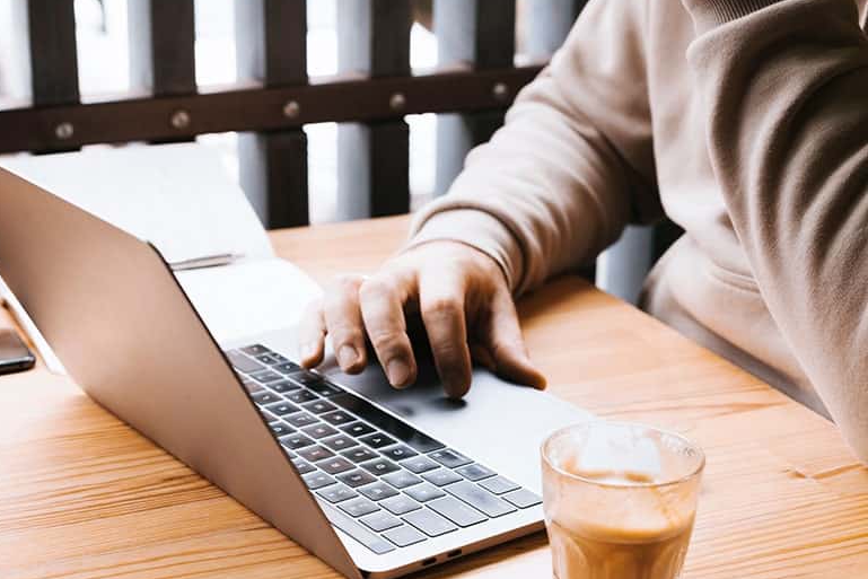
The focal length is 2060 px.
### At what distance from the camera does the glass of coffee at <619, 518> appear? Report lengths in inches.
35.1in

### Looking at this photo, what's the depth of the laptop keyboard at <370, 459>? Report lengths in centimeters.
103.1cm

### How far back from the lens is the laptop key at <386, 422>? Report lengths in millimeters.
1076mm

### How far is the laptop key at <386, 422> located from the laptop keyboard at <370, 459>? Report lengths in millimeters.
49mm

